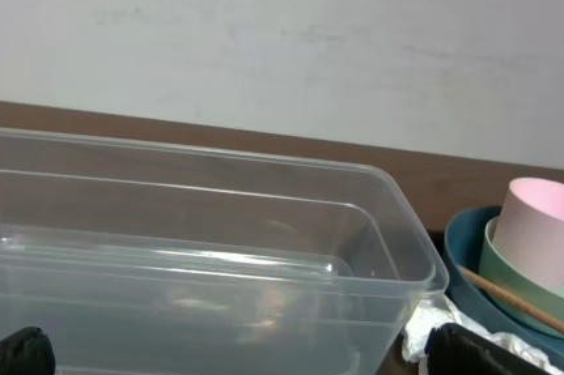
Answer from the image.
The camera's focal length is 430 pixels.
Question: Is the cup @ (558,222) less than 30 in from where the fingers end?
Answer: yes

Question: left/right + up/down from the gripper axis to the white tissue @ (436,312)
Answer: 5.7 in to the right and 5.4 in down

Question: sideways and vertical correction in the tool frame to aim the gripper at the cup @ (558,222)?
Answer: 9.3 in to the right and 3.2 in down

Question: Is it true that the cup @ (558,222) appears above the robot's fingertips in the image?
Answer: yes

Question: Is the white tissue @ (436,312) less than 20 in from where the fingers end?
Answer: yes

